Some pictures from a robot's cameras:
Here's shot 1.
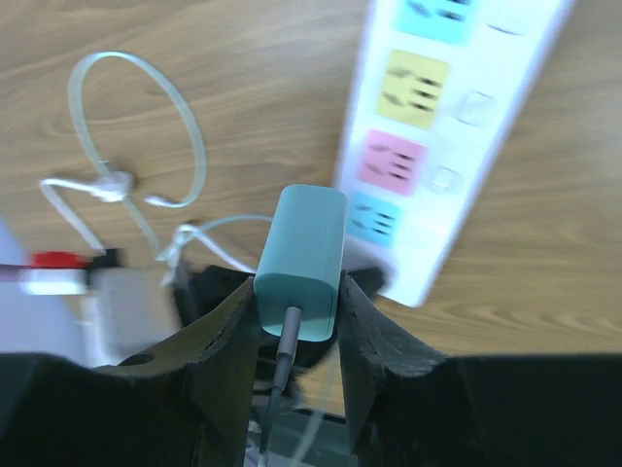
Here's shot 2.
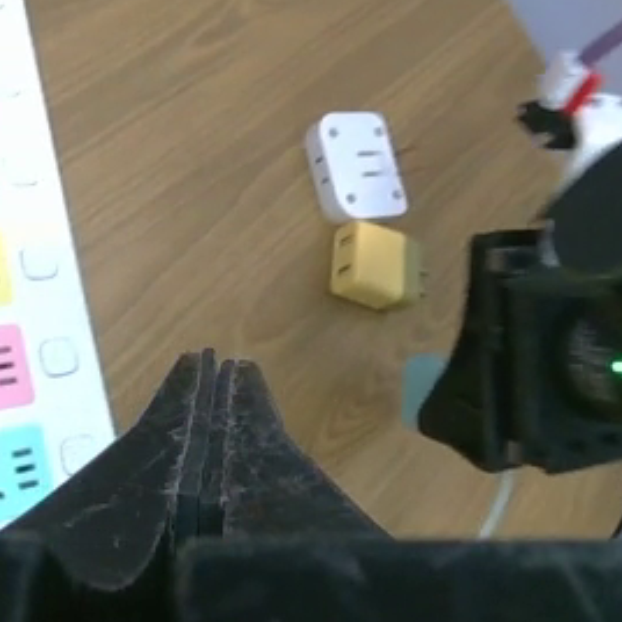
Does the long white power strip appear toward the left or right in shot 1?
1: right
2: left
1
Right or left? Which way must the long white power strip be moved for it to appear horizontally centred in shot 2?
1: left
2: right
2
